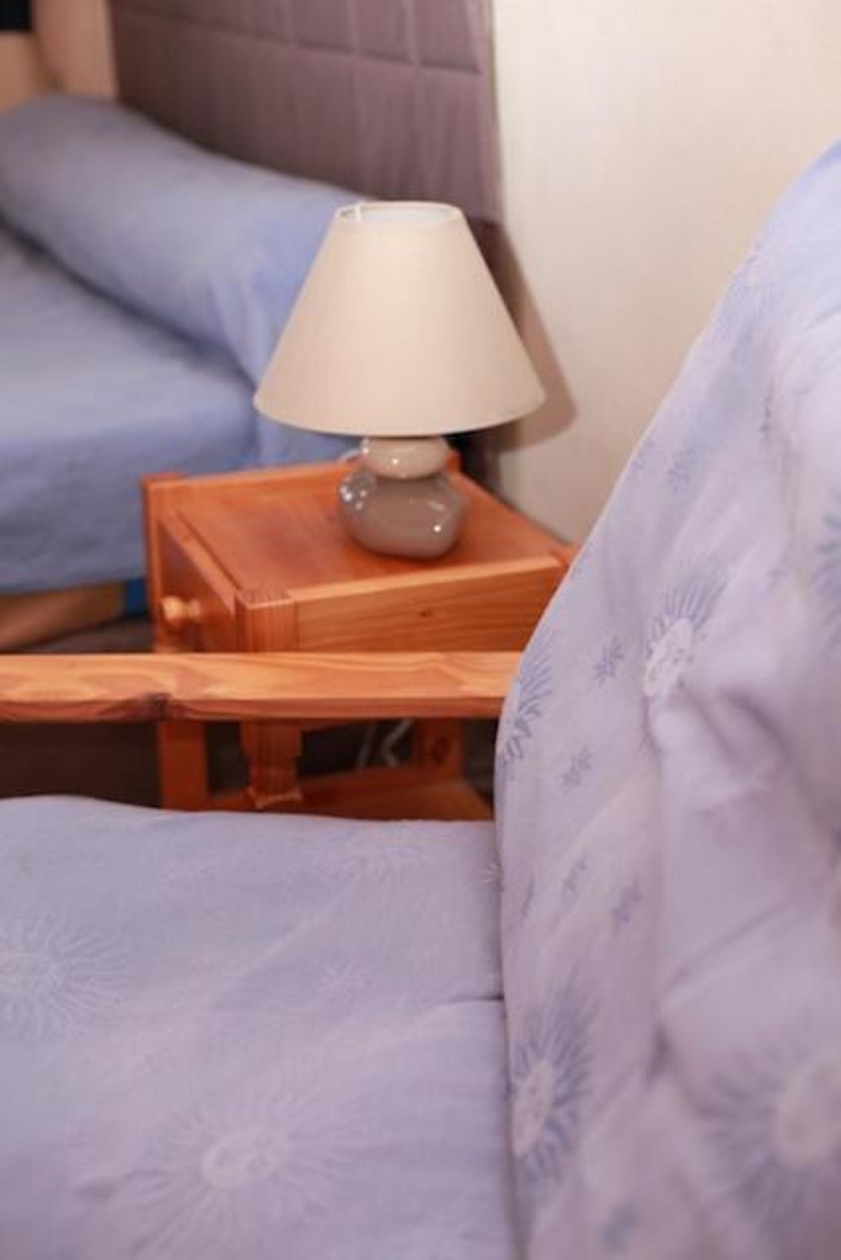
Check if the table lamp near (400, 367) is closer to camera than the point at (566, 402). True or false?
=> True.
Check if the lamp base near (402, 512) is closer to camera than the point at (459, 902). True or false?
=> False.
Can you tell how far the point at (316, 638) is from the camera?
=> Roughly 2.111 metres.
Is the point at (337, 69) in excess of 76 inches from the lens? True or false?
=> True.
